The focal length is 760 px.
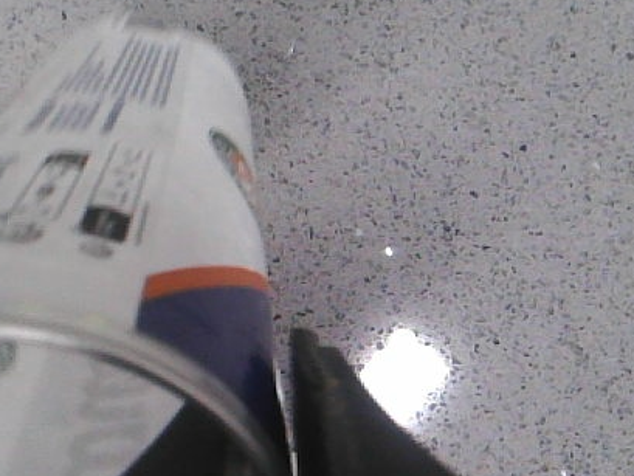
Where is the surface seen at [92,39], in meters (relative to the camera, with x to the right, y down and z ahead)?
(-0.078, -0.068, 0.258)

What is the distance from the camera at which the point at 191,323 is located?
103 millimetres

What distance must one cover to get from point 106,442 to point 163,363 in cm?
7.8

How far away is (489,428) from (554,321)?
4.7cm

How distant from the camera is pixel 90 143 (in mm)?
136

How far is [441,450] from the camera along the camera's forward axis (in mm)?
284

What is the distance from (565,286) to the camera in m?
0.294

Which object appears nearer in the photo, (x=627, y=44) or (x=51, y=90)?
(x=51, y=90)

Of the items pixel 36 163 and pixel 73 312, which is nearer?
pixel 73 312

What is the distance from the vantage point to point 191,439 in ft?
0.303

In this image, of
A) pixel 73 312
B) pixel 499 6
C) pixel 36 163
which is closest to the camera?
pixel 73 312

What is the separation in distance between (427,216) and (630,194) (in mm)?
78

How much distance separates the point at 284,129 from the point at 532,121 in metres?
0.096

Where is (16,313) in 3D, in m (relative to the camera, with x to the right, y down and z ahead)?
(-0.036, 0.009, 0.089)

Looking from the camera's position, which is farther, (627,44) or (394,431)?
(627,44)

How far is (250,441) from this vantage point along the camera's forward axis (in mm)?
96

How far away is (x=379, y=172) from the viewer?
0.295 meters

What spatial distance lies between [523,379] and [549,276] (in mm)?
40

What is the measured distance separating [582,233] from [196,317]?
226 millimetres

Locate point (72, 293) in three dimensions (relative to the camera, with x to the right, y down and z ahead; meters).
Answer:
(-0.031, 0.007, 0.095)

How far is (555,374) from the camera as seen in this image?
291mm

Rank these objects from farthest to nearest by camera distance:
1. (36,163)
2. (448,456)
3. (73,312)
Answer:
(448,456)
(36,163)
(73,312)

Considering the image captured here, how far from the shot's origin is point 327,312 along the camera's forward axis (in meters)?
0.287
